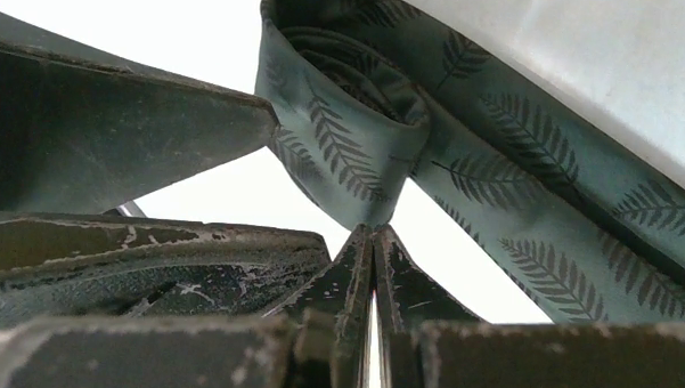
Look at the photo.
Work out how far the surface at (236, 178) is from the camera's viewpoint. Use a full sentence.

The surface at (236, 178) appears at a camera distance of 0.272 metres.

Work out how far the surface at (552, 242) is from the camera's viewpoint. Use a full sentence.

The surface at (552, 242) appears at a camera distance of 0.144 metres.

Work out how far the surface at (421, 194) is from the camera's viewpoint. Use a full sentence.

The surface at (421, 194) appears at a camera distance of 0.187 metres.

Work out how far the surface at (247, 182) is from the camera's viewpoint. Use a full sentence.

The surface at (247, 182) appears at a camera distance of 0.266 metres.

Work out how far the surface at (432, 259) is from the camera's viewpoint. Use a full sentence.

The surface at (432, 259) appears at a camera distance of 0.196 metres.

